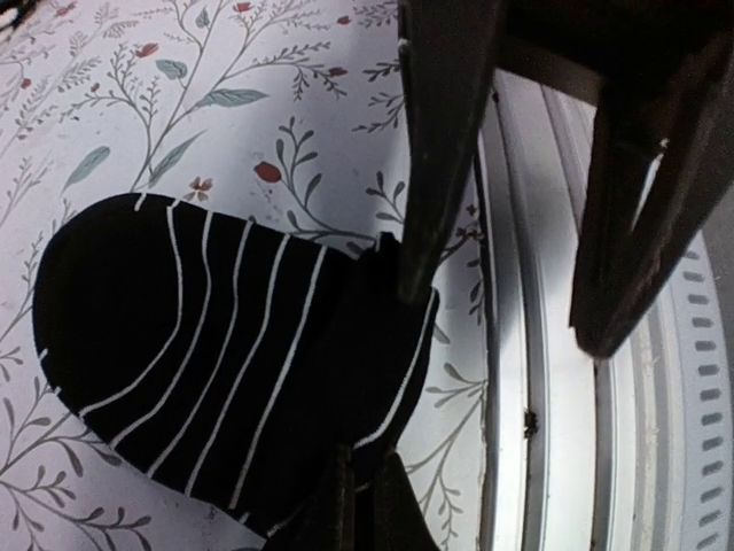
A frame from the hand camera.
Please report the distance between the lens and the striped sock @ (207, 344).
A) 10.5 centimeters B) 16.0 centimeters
A
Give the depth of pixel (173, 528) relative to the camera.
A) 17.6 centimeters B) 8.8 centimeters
B
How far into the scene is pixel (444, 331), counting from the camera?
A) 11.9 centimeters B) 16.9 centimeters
A
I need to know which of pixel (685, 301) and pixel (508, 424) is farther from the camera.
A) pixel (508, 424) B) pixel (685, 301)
B
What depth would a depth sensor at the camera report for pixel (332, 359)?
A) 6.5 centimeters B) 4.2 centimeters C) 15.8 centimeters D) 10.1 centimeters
D
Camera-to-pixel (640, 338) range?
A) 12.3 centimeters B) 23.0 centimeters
A
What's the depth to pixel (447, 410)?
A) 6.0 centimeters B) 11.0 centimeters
B
